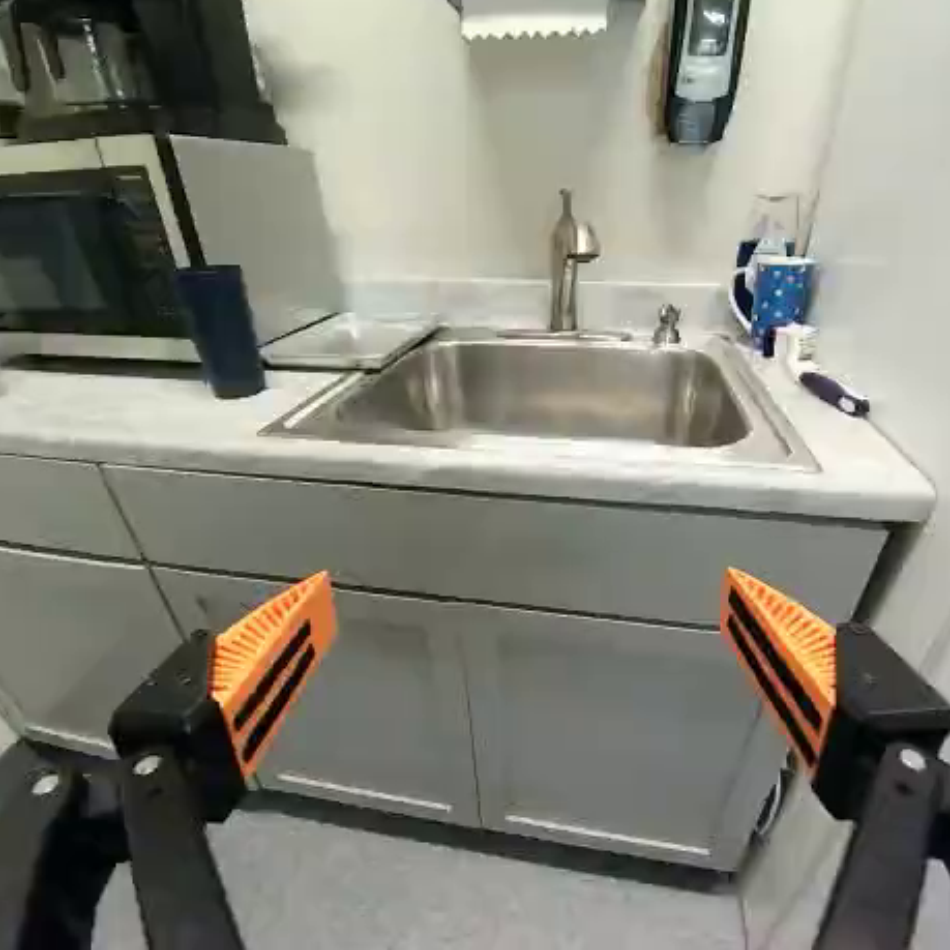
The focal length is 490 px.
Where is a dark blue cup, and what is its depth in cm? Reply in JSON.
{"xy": [212, 292], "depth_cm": 60.9}
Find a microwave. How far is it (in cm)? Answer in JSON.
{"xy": [75, 230], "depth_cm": 67.9}
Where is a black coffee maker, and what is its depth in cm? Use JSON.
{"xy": [125, 44], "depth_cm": 67.1}
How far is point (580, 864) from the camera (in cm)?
86.7
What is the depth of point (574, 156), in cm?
89.0
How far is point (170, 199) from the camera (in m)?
0.62
